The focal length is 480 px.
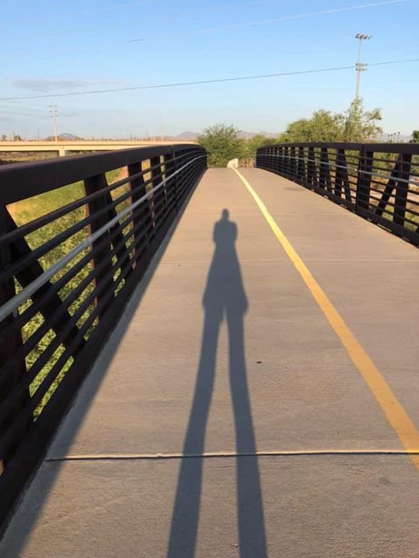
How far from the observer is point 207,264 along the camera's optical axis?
668 cm

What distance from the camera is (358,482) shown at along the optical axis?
8.03ft

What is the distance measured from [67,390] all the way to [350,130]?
65191mm

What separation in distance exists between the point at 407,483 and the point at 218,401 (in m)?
1.23

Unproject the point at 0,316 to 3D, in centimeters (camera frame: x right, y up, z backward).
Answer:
(-92, -16, -211)

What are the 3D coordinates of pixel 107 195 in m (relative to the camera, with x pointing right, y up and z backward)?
(-0.94, 0.78, -4.42)

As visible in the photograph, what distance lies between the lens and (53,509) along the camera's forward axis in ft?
7.51

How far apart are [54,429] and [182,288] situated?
2.89 m

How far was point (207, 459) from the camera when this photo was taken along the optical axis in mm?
2632

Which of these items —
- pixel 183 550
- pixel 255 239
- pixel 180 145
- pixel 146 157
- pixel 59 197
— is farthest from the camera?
pixel 59 197

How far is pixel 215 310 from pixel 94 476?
252 centimetres

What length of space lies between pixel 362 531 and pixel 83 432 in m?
1.64

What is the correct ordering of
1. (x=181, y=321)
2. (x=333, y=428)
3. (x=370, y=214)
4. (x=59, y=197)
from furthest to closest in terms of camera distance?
(x=59, y=197)
(x=370, y=214)
(x=181, y=321)
(x=333, y=428)

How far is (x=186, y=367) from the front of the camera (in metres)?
3.67

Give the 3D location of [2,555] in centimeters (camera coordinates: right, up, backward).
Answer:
(-88, -118, -203)

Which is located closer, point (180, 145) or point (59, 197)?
point (180, 145)

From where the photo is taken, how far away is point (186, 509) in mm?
2296

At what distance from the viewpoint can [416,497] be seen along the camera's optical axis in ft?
7.71

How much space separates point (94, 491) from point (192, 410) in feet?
2.87

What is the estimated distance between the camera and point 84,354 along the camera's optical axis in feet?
11.6

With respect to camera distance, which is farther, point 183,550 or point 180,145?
point 180,145

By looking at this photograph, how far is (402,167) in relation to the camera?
8120mm

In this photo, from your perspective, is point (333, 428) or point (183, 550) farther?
point (333, 428)
